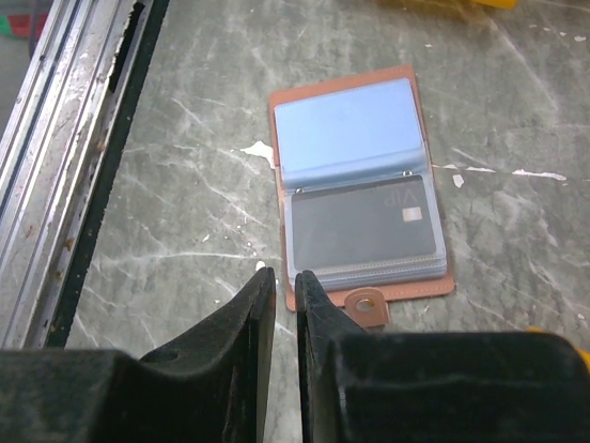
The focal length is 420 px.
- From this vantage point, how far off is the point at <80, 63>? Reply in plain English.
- 0.374m, roughly.
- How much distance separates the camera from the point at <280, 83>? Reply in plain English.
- Depth: 0.323m.
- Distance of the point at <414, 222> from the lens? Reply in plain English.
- That's 0.254m.
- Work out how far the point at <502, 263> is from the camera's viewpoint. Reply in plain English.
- Looks like 0.252m.
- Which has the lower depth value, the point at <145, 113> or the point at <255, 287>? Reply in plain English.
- The nearer one is the point at <255, 287>.
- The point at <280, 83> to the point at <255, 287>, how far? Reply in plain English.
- Somewhere around 0.233m.
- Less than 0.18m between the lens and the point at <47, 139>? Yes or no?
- No
